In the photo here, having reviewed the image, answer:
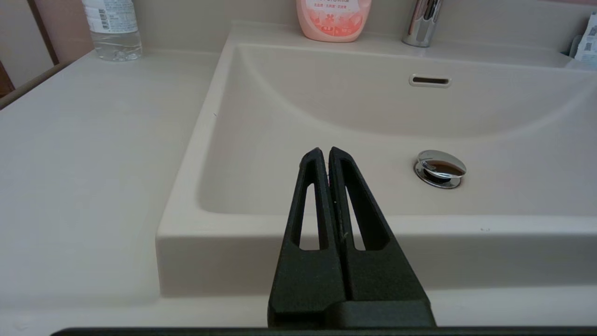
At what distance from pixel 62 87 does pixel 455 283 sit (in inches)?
18.46

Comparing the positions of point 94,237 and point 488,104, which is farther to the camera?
point 488,104

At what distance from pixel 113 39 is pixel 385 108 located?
41.0 centimetres

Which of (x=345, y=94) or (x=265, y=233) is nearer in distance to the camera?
(x=265, y=233)

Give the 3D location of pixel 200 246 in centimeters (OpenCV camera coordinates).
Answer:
(-5.1, 3.9, 15.8)

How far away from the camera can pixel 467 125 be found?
480 mm

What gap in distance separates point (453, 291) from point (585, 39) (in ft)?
2.017

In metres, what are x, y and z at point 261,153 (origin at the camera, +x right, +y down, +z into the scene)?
(-0.043, -0.023, 0.359)

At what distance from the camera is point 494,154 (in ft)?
1.505

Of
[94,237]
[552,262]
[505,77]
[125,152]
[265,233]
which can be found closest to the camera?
[265,233]

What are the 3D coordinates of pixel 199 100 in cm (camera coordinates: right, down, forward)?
(-12.4, -9.0, 38.0)

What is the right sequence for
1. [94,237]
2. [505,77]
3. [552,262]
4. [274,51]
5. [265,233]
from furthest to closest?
[505,77] > [274,51] > [94,237] > [552,262] > [265,233]

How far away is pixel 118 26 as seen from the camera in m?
0.423

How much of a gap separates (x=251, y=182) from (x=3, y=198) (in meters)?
0.200

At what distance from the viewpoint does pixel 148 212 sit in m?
0.239

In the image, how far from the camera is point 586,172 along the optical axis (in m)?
0.414

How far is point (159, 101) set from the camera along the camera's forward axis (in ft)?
1.210

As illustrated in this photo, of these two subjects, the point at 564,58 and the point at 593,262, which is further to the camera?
the point at 564,58

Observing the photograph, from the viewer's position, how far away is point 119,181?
26.2cm

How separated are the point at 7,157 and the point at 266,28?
364 mm

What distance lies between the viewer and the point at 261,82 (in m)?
0.421

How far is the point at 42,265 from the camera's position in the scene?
19.8 cm

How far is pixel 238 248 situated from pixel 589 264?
0.725 ft
